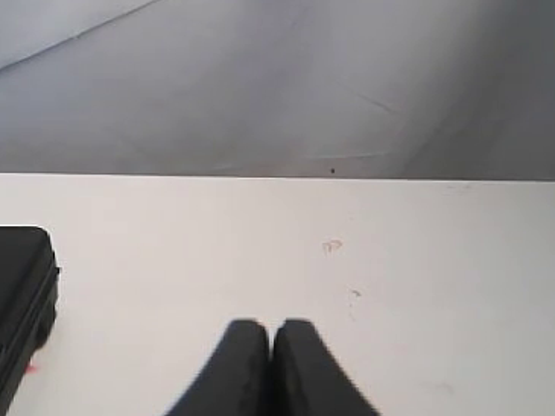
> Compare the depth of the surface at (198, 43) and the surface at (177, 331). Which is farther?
Probably the surface at (198, 43).
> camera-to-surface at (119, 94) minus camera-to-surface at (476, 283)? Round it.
17 inches behind.
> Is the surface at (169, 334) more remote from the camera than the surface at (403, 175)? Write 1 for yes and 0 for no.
0
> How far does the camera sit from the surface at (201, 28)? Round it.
Around 37 inches.
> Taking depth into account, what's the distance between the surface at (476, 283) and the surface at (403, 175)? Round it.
Just about 20 inches.
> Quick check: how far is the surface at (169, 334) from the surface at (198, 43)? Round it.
Best guess: 21 inches.
